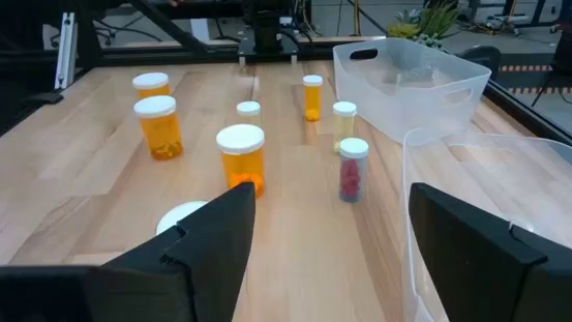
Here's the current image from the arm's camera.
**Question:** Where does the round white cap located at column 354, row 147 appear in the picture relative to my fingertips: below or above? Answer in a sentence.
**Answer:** The round white cap located at column 354, row 147 appears above the fingertips in the picture.

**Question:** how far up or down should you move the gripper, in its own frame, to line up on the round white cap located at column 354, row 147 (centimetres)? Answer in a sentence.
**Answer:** The gripper's vertical error to the round white cap located at column 354, row 147, expressed in its own frame, is 6.2 centimetres down.

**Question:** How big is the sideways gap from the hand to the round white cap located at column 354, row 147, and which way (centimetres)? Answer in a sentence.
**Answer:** The lateral offset of the round white cap located at column 354, row 147 from the gripper fingertips is 3.4 centimetres to the right.

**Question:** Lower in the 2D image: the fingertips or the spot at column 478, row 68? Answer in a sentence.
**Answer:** The fingertips are lower in the 2D image.

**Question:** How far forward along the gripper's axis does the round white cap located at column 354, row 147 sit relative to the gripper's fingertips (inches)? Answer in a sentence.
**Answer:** Ignoring sideways offset, the round white cap located at column 354, row 147 is ahead of the fingertips along the gripper's pointing direction by 7.5 inches.

